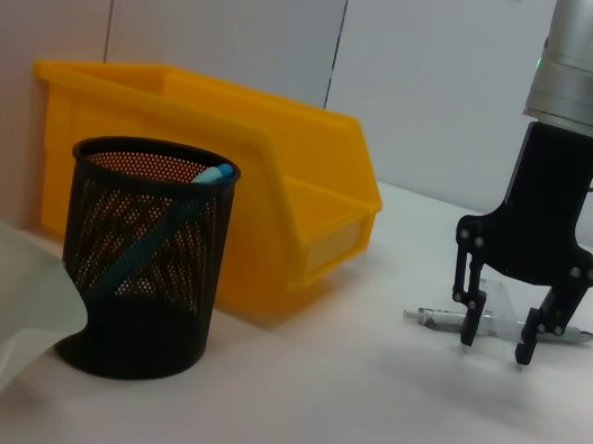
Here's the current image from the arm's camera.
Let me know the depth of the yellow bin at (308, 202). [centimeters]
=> Around 53 centimeters
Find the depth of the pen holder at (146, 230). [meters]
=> Around 0.32 meters
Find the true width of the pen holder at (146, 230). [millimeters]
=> Around 76 millimeters
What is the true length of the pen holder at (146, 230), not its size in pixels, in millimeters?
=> Around 129 millimeters
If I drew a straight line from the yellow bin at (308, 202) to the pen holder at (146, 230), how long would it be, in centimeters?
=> Around 22 centimeters
